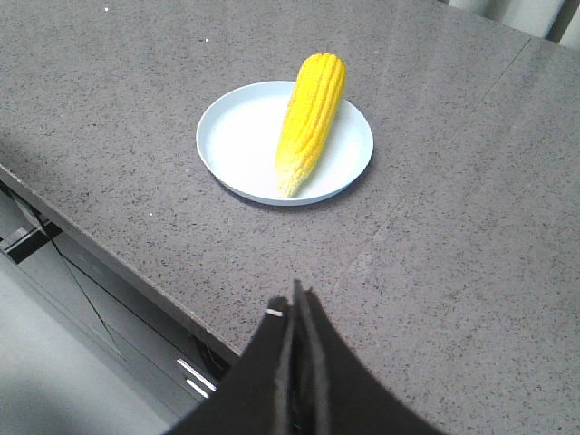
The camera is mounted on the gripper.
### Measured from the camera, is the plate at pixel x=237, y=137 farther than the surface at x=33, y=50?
no

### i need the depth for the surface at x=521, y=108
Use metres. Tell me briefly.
From where the picture was taken, the surface at x=521, y=108 is about 0.55 metres away.

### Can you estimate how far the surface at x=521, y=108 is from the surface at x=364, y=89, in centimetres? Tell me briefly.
Measured point to point, the surface at x=364, y=89 and the surface at x=521, y=108 are 19 centimetres apart.

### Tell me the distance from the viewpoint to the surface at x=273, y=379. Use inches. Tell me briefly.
The depth of the surface at x=273, y=379 is 3 inches.

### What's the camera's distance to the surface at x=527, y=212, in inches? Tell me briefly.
The surface at x=527, y=212 lies at roughly 17 inches from the camera.

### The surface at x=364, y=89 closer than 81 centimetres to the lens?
yes

